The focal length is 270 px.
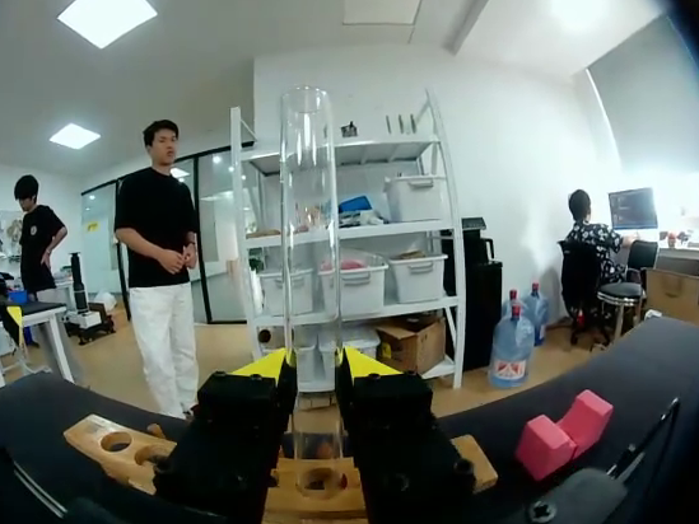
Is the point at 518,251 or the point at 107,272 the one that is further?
the point at 107,272

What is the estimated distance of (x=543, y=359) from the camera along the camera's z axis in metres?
1.451

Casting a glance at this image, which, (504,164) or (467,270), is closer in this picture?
(467,270)

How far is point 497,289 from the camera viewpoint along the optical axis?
1.536 meters

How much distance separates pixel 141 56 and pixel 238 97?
1.214 m

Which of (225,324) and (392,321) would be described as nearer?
(392,321)

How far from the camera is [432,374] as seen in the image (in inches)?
55.29

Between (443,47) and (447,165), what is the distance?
138.9 cm

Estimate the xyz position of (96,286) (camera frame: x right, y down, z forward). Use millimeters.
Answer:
(-4432, 502, 3156)

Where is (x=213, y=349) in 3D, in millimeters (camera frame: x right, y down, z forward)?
(-1336, 889, 2340)

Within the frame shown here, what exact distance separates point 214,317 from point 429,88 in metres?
3.557

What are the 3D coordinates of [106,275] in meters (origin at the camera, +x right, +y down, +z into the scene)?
(-4.062, 0.276, 3.152)

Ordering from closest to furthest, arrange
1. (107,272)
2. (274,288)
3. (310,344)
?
1. (310,344)
2. (274,288)
3. (107,272)

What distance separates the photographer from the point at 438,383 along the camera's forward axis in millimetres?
1510

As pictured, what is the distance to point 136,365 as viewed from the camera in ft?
5.742

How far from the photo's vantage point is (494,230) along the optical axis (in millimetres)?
1820

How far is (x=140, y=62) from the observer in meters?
1.252

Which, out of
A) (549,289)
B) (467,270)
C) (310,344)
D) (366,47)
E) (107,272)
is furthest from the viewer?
(107,272)

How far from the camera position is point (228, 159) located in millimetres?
3123

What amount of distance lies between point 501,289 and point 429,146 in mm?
1077

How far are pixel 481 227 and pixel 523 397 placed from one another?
1660 mm

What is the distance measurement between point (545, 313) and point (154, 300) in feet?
8.242

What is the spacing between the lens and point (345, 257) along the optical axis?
1234mm
